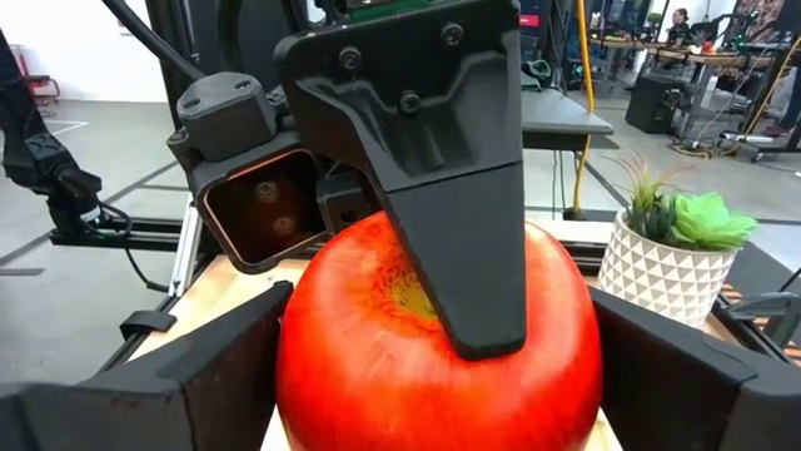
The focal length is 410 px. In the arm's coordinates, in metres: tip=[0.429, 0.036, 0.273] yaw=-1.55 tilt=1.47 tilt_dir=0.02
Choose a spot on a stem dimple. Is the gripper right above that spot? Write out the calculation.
Stem dimple: pixel (399, 297)
Going straight down, the gripper lands at: (436, 297)
Error right in the picture: about -0.009 m
Error up in the picture: about -0.023 m
Picture right, in the arm's axes = (cos(yaw), sin(yaw)) = (cos(-1.55), sin(-1.55)) = (0.021, -1.000)
Picture up, in the arm's axes = (-sin(yaw), cos(yaw)) = (1.000, 0.021)
Move = error right * picture right + error up * picture up = -0.009 * (0.021, -1.000) + (-0.023) * (1.000, 0.021) = (-0.023, 0.009) m
Target = tip + move = (0.429, 0.036) + (-0.023, 0.009) = (0.406, 0.045) m
Distance to move = sqrt((-0.023)^2 + 0.009^2) = 0.025 m
Lined up (within 0.02 m)? 0.025 >= 0.02, so no
